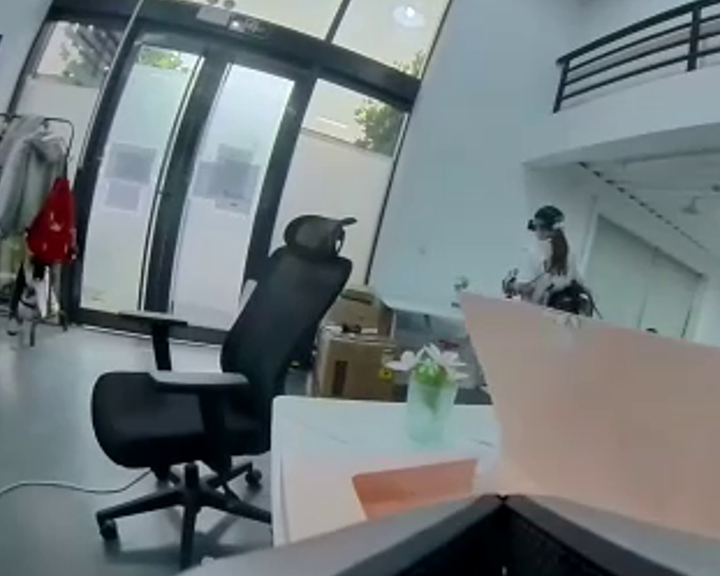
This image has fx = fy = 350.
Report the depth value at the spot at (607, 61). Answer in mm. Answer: 2269mm
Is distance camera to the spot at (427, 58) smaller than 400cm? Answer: yes
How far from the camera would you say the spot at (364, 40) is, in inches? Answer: 112.2in
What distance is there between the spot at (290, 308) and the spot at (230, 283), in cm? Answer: 202.1cm
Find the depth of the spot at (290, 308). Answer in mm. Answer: 1171mm
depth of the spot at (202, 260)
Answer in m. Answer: 2.943m
